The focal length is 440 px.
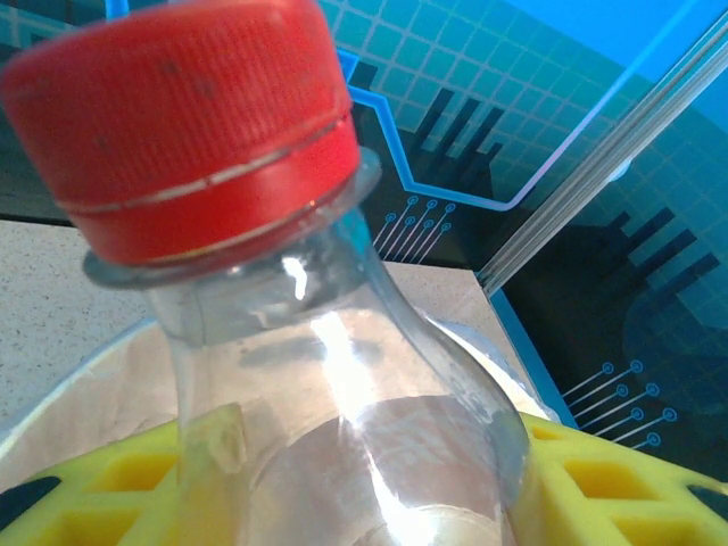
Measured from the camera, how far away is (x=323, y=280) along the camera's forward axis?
0.075 m

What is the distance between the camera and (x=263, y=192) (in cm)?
6.4

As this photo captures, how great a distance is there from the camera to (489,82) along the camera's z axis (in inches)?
21.21

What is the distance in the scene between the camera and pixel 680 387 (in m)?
0.583

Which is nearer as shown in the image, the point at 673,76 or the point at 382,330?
the point at 382,330

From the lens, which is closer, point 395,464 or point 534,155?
point 395,464

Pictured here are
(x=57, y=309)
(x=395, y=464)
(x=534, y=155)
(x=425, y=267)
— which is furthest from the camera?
(x=425, y=267)

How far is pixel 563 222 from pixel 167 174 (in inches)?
30.76

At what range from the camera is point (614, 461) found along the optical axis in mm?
73

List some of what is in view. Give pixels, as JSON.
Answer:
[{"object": "red-capped clear bottle", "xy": [334, 428]}]

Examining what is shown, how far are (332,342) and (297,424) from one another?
0.014 m

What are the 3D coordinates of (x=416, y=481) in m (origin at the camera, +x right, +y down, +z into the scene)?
(0.007, 0.029, 0.061)

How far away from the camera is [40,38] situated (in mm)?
378

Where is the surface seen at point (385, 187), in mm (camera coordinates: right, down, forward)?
(30, -121, 631)

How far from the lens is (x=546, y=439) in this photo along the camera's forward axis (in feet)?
0.269

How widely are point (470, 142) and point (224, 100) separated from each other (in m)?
0.594

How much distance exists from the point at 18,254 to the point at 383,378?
1.810 ft

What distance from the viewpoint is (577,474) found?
0.074 metres
